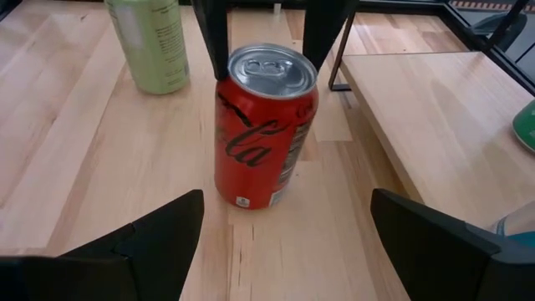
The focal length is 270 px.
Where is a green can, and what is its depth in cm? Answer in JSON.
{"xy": [147, 23], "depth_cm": 25.0}
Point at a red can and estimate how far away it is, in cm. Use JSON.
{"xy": [266, 95], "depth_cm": 14.8}
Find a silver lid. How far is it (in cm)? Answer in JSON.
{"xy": [270, 69], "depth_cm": 16.2}
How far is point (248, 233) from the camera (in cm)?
22.4
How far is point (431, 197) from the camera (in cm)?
20.4
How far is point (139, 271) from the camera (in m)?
0.06
